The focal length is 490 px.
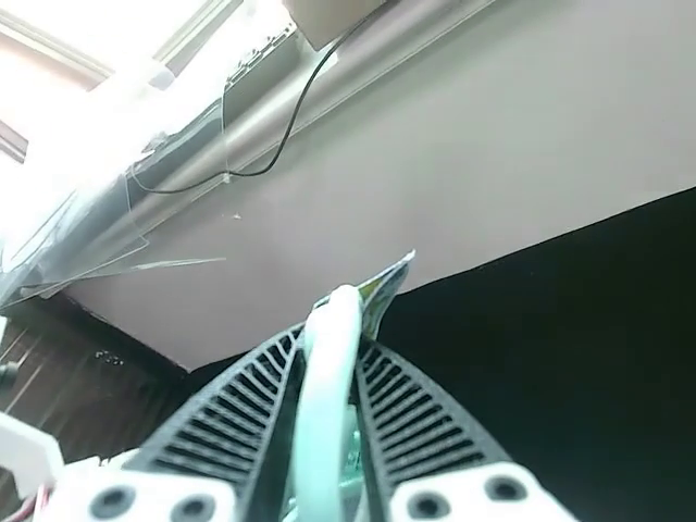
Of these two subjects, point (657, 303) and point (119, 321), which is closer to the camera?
point (657, 303)

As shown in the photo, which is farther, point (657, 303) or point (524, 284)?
point (524, 284)

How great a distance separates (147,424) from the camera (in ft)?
2.42

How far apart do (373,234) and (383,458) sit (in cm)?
42.2

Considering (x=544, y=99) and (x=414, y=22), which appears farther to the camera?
(x=544, y=99)

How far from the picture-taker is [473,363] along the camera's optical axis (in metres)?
0.46

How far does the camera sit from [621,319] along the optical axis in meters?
0.40

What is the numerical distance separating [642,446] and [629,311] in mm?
109

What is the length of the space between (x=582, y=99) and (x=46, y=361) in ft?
2.30

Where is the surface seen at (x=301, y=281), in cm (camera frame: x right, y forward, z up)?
(-6.8, 57.9, -2.4)

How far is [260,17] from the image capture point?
483 millimetres

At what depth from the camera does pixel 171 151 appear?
0.43 meters

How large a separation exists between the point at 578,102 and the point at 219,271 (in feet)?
1.36

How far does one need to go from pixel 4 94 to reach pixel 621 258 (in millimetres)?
786

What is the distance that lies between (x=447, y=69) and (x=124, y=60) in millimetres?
637

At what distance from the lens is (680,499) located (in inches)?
11.82

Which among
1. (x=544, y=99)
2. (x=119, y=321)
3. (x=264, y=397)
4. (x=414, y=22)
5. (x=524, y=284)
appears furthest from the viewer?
(x=119, y=321)

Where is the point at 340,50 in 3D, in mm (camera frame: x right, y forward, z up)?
(-13, 346, 148)

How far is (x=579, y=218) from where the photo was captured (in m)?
0.46

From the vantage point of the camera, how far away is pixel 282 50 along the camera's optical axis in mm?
392

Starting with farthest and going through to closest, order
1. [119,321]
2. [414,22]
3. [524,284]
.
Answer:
[119,321] → [524,284] → [414,22]

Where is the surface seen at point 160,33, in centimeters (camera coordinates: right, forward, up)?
(-30.8, 76.3, 35.3)

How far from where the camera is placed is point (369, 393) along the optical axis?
0.11 metres
